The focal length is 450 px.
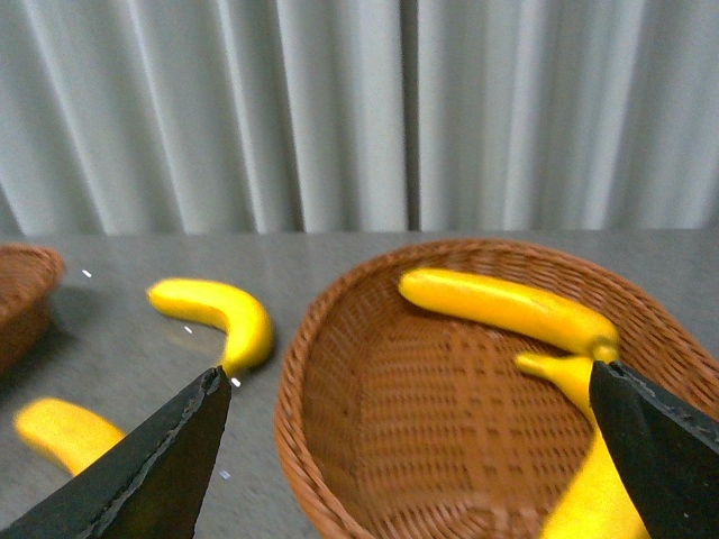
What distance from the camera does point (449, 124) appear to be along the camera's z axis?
1.924 ft

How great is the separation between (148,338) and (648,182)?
2.110 feet

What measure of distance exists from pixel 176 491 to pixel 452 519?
0.198 m

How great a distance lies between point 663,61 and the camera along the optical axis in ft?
1.750

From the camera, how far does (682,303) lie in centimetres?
41.6

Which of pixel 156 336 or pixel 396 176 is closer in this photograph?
pixel 156 336

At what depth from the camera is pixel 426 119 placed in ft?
1.905

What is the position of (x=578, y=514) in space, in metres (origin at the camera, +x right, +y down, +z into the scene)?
(0.098, 0.108, 0.199)

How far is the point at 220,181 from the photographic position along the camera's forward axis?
2.182 feet

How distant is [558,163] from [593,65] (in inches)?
4.82

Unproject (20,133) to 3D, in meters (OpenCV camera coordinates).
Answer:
(-0.482, -0.202, 0.630)

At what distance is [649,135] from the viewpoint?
573 mm

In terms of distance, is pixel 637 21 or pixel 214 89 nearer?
pixel 637 21

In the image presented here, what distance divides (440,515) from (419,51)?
502 millimetres

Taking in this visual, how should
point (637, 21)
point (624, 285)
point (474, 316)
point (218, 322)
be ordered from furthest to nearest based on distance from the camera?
point (637, 21) → point (218, 322) → point (474, 316) → point (624, 285)

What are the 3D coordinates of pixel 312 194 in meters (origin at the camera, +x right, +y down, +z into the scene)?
(-0.067, -0.115, 0.640)

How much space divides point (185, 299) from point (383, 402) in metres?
0.227

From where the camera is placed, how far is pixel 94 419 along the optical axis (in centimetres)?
29.0

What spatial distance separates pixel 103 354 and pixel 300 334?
22.5 centimetres

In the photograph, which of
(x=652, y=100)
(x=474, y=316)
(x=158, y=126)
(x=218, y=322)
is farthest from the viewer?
(x=158, y=126)

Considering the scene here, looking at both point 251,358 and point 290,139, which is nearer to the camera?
point 251,358

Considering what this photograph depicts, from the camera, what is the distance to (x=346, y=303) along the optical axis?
366 mm

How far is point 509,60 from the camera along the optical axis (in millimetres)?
542
